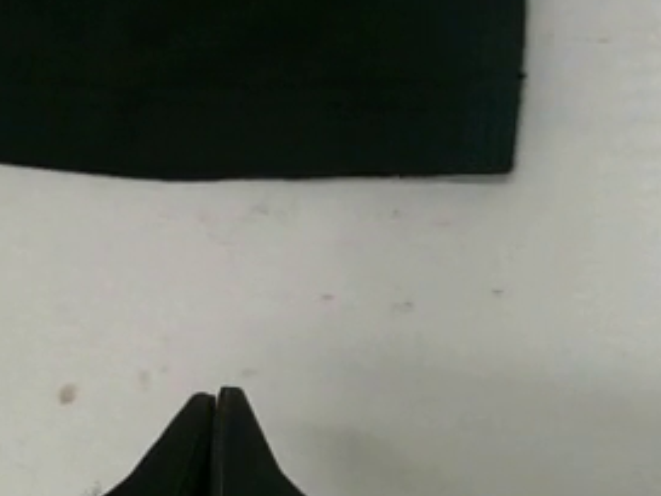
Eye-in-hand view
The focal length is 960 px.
Checking: how far is the surface at x=407, y=202 from my camera right now, in centimetres? 21 centimeters
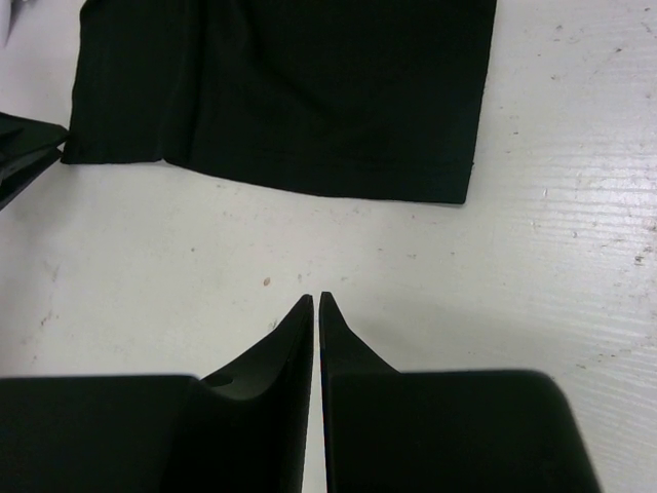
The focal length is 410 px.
Checking: how far is the surface at x=151, y=465 from my camera right now, in centimetres? 3 centimeters
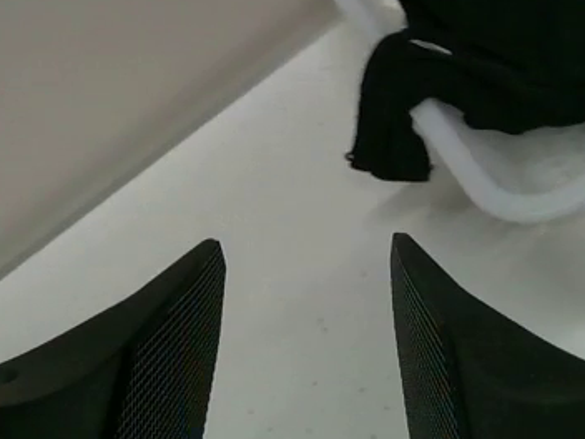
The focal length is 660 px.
Checking: how far is the surface at x=175, y=336 from my camera right now, in centimetres? 11 centimeters
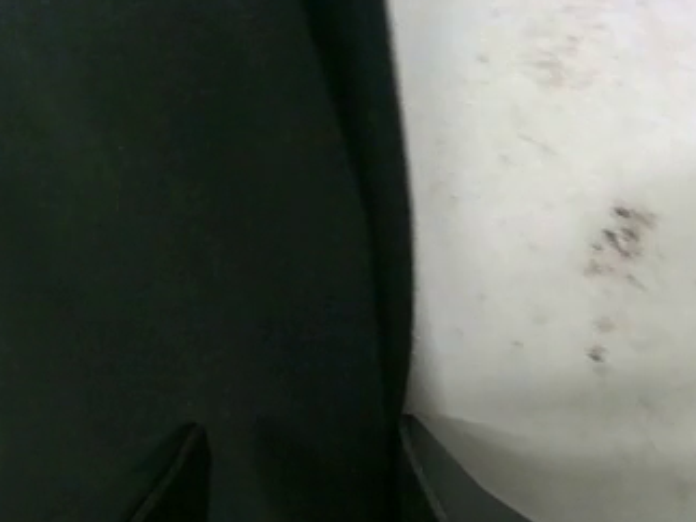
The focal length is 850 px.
Checking: how far is the surface at x=207, y=177 from my camera right now, in centimetres? 16 centimeters
